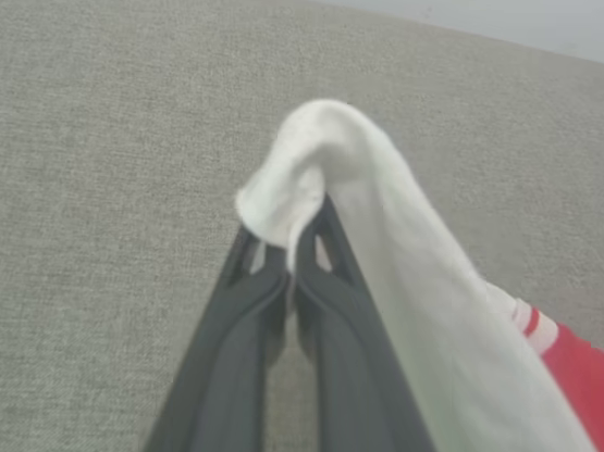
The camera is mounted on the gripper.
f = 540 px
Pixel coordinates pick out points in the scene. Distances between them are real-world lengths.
### What distance is there between the spot at (46, 111) and the spot at (218, 366)?
215 mm

### how about the spot at (423, 2), is it farther than 200 mm from the camera
yes

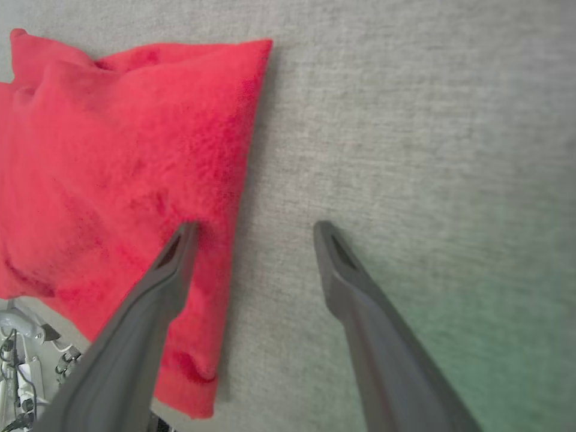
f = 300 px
### What distance is there between the spot at (144, 35) and the spot at (399, 85)?
126 mm

### how about the spot at (471, 237), is it farther than 59 mm from the camera
yes

